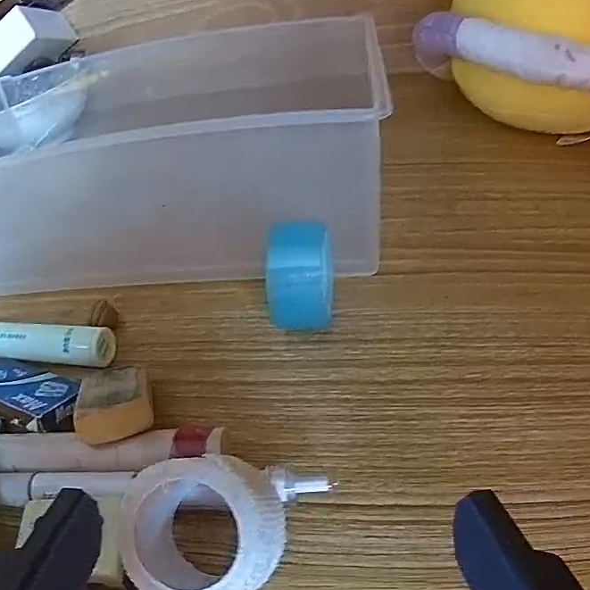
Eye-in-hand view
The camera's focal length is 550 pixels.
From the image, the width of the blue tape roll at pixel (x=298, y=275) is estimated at 2.3 cm.
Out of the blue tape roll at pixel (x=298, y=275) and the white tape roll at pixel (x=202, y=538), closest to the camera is the white tape roll.
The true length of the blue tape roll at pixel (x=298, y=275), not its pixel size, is 3.8 cm.
